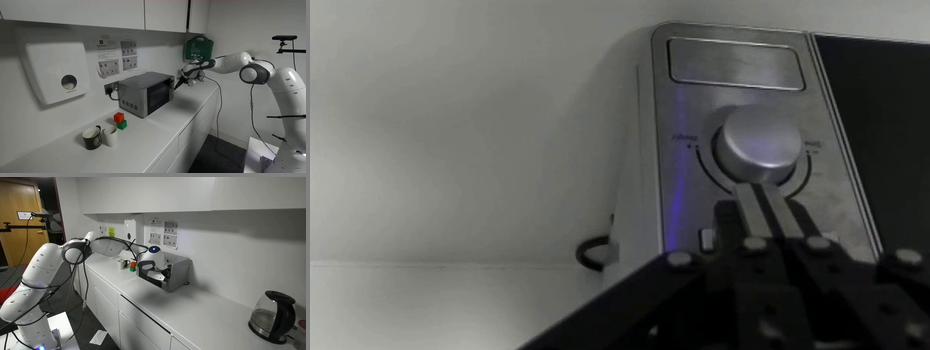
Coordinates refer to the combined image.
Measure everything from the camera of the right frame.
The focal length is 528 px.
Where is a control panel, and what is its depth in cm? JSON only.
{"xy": [678, 202], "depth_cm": 18.5}
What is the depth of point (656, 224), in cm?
18.2
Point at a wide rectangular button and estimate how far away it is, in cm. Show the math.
Position in the image: (737, 64)
Opposite edges: (668, 59), (798, 68)
Size in the image = sqrt((798 - 668)^2 + (68 - 59)^2) = 130 px
Physical size ≈ 5.8 cm
Distance from the camera = focal length * physical size / size in the image = 528 * 5.8 / 130 = 23.6 cm
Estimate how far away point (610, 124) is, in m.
0.315
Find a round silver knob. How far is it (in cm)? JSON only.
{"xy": [757, 144], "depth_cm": 19.1}
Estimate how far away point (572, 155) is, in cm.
33.8
